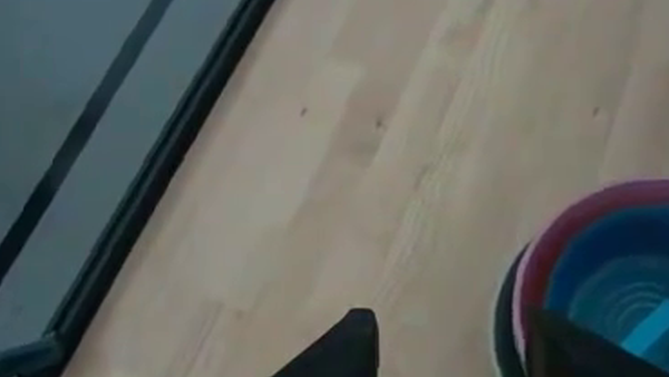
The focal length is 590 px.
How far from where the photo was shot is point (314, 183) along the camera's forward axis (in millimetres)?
492

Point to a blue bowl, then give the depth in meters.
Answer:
(664, 312), 0.315 meters

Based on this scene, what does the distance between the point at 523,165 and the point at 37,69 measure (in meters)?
1.795

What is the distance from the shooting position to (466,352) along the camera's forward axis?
1.273ft

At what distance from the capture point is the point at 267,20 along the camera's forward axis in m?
0.601

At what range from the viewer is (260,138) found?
0.533 metres

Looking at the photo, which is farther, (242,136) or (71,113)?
(71,113)

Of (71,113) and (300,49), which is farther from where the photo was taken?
(71,113)

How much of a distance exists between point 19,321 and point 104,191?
368 millimetres

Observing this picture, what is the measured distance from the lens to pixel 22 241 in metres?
1.582

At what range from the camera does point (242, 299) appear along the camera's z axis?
0.461m

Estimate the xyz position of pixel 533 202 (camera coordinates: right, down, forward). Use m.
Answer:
(0.149, 0.010, 0.425)

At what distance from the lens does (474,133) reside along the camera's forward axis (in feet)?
1.539

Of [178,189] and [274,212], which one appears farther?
[178,189]

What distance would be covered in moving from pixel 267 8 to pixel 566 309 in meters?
0.424

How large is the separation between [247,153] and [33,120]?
4.854 ft

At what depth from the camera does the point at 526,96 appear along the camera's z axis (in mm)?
470

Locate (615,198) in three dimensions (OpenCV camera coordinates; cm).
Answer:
(15.9, 0.5, 31.7)
